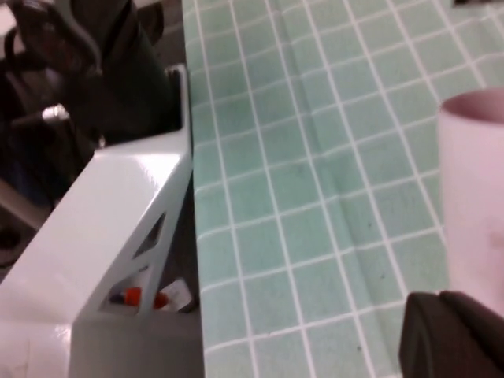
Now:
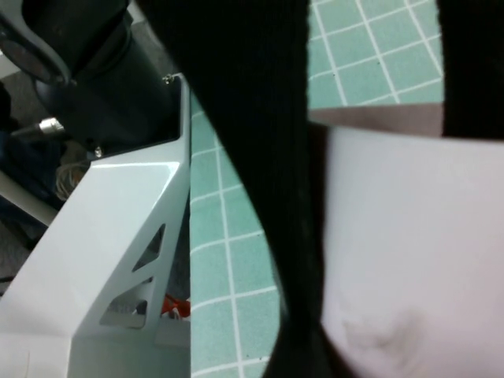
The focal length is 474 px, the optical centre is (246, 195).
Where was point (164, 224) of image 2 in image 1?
[164, 213]
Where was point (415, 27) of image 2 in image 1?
[401, 29]
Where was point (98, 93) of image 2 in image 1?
[106, 86]
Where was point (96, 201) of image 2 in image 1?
[98, 190]
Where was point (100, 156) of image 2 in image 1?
[103, 145]
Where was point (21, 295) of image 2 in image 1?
[20, 284]
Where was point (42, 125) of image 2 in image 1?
[44, 113]
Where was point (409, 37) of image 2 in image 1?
[395, 38]
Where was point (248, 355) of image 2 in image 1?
[257, 331]
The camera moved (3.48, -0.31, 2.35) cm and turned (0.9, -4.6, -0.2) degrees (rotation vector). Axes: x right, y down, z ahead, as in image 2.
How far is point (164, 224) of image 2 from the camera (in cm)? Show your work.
In image 1: (164, 213)
Lens distortion: small
Without the rotation = (164, 213) rotated by (-0.9, 4.6, 0.2) degrees = (203, 220)
Parallax in x = 203 − 164 = 39 px
Pixels from centre = 203 − 246 = -43 px
Depth = (focal length × move right − pixels from centre × move ahead) ÷ parallax = (474 × 3.48 − (-43) × 2.35) ÷ 39 = (1649.52 − (-101.05)) ÷ 39 = 1750.57 ÷ 39 = 44.9 cm
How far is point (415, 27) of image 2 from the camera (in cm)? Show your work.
In image 1: (401, 29)
Lens distortion: small
Without the rotation = (401, 29) rotated by (-0.9, 4.6, 0.2) degrees = (444, 33)
Parallax in x = 444 − 415 = 29 px
Pixels from centre = 444 − 246 = 198 px
Depth = (focal length × move right − pixels from centre × move ahead) ÷ parallax = (474 × 3.48 − 198 × 2.35) ÷ 29 = (1649.52 − 465.3) ÷ 29 = 1184.22 ÷ 29 = 40.8 cm
